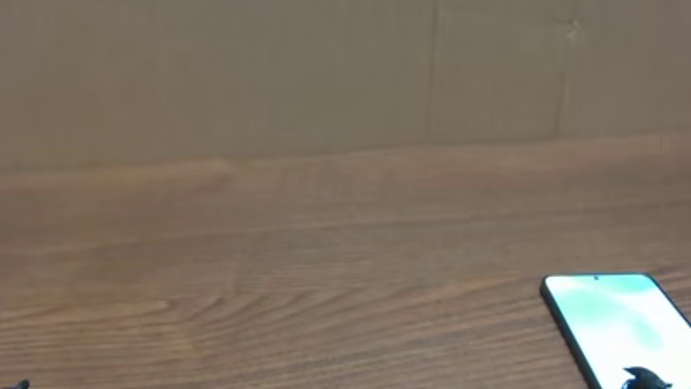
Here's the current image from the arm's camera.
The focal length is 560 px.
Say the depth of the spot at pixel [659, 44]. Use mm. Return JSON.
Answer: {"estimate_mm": 615}
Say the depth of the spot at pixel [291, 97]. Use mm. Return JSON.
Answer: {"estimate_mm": 583}
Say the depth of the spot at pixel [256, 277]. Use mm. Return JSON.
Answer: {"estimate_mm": 416}
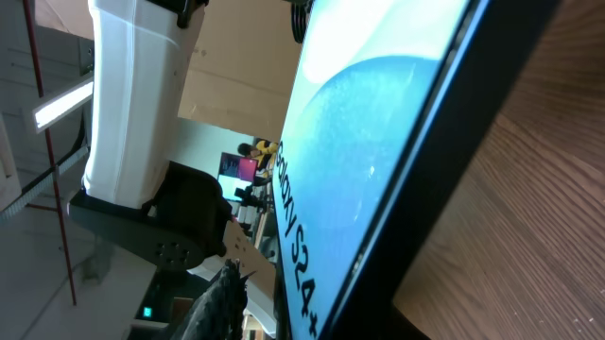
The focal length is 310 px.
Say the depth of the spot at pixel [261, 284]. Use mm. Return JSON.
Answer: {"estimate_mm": 377}
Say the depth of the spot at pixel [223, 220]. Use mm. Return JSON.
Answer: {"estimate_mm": 344}
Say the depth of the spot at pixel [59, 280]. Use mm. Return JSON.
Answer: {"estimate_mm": 4079}
